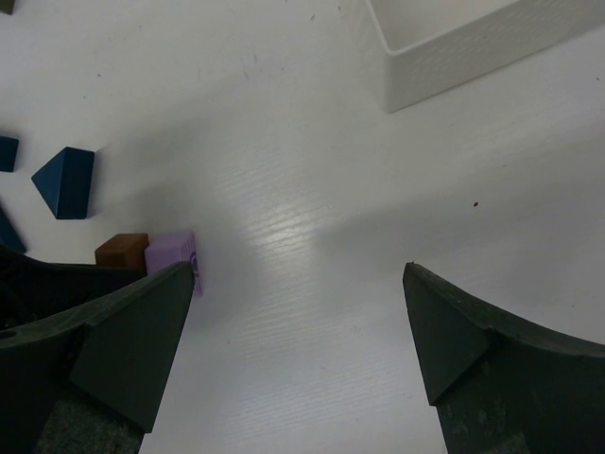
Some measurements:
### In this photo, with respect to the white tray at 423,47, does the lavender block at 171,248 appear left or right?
Left.

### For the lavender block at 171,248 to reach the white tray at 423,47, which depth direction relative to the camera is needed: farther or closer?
Closer.

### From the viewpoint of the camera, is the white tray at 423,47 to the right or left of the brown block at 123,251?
Right.

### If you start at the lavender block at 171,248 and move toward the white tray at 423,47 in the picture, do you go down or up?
Up.

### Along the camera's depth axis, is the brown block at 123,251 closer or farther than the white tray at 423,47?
Farther.

